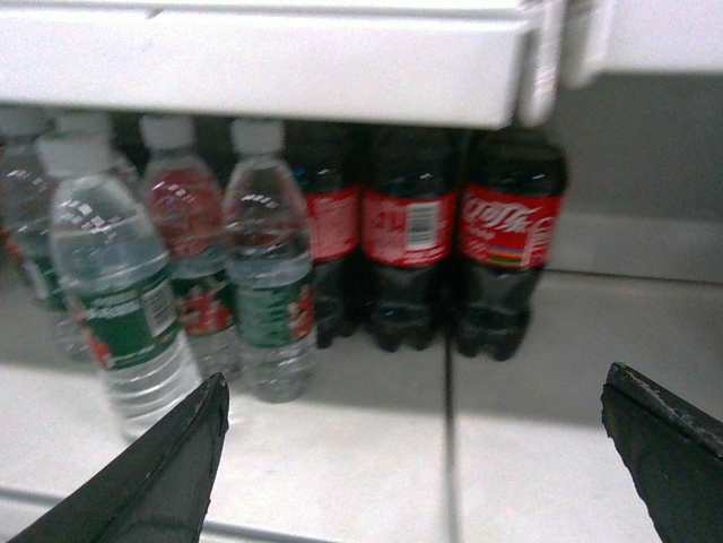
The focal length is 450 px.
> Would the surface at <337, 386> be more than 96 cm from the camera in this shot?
no
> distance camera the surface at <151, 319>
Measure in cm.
The surface at <151, 319> has a depth from the camera of 27.5 cm.
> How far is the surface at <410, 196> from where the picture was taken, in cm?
The distance between the lens and the surface at <410, 196> is 34.3 cm.
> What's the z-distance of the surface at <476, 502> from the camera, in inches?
The z-distance from the camera to the surface at <476, 502> is 11.6 in.
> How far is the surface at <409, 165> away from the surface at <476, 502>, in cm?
The surface at <409, 165> and the surface at <476, 502> sit about 23.9 cm from each other.
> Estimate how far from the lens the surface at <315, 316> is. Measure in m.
The distance between the lens and the surface at <315, 316> is 0.403 m.
